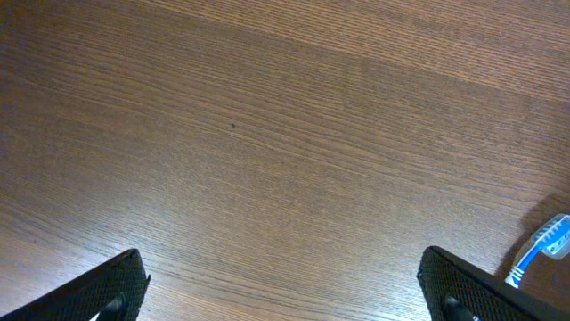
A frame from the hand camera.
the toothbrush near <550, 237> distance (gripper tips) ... 281 mm
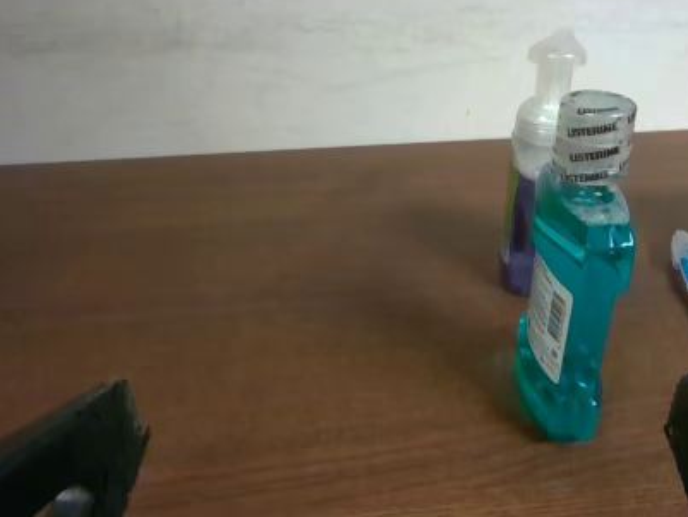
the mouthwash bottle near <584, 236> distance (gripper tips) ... 166 mm
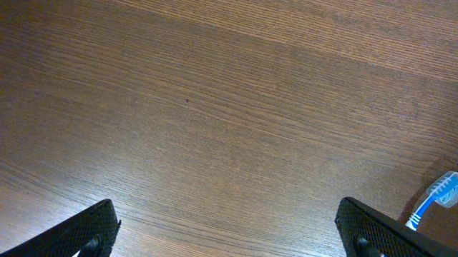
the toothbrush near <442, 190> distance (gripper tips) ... 281 mm
